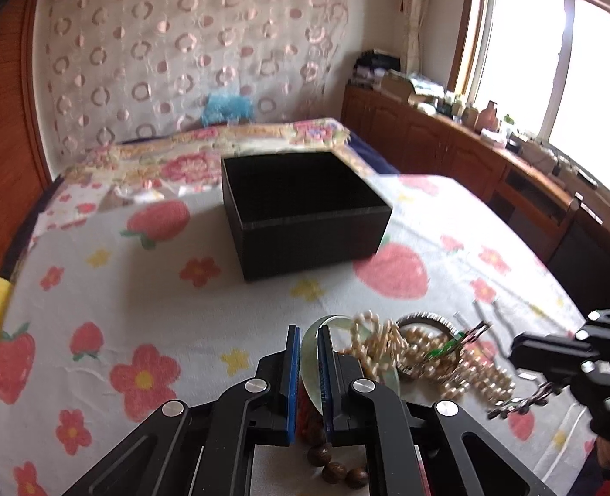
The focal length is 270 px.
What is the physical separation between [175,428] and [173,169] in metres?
1.08

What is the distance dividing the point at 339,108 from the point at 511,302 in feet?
7.50

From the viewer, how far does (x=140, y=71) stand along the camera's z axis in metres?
1.29

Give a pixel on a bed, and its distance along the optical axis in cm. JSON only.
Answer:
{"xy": [223, 144], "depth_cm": 113.5}

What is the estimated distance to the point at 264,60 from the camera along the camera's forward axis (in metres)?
1.63

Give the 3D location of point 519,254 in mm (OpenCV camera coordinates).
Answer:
(315, 4, 301)

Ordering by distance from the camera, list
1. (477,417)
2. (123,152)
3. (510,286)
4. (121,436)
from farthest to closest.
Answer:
(123,152) > (510,286) > (477,417) > (121,436)

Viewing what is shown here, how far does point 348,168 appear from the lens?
27.2cm

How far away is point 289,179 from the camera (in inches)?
11.68

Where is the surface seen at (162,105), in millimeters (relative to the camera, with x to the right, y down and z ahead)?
(-1023, -1049, 1546)

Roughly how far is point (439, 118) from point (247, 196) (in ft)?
5.02

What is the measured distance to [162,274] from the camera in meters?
0.21

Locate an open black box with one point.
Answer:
[304,214]

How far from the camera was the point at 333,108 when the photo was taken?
2.10 metres

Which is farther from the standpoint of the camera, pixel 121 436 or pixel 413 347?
pixel 413 347

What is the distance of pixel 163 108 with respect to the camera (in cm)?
156.6

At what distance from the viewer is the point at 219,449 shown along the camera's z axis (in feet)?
0.16

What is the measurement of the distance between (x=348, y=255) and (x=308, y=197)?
0.10 meters

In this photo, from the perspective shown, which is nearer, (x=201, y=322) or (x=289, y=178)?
(x=201, y=322)
